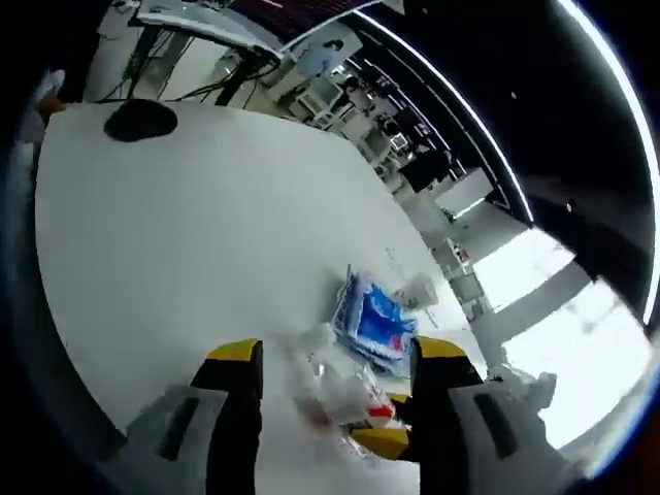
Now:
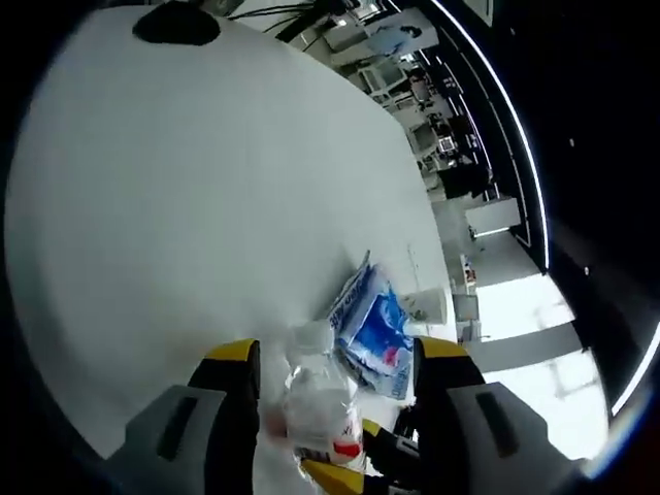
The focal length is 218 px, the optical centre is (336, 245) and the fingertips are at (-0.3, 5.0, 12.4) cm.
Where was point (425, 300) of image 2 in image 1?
[412, 288]
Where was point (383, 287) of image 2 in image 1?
[368, 287]
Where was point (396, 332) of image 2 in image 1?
[392, 320]
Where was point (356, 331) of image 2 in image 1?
[357, 327]
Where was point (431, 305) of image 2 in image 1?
[419, 291]
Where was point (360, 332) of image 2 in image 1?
[361, 328]
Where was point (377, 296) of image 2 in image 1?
[364, 294]
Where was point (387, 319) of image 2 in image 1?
[379, 310]
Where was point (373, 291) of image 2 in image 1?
[361, 292]
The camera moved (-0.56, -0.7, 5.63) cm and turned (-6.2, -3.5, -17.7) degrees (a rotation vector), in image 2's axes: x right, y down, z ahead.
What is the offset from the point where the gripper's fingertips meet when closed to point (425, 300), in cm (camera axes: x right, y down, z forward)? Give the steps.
Match in image 1: (412, 288)
Lens distortion: too large to triangulate
Depth ≈ 31.6 cm
Right of the camera ≈ 14.0 cm
Down from the camera ≈ 8.8 cm
Offset = (right, down, depth) - fingertips = (14.0, 8.8, 31.6) - (-0.3, 5.0, 12.4) = (14.3, 3.8, 19.2) cm
Between the fingers? no
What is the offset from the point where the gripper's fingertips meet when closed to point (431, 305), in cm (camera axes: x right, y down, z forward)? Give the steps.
Match in image 1: (419, 291)
Lens distortion: too large to triangulate
Depth ≈ 30.6 cm
Right of the camera ≈ 14.7 cm
Down from the camera ≈ 9.4 cm
Offset = (right, down, depth) - fingertips = (14.7, 9.4, 30.6) - (-0.3, 5.0, 12.4) = (15.0, 4.4, 18.2) cm
Between the fingers? no
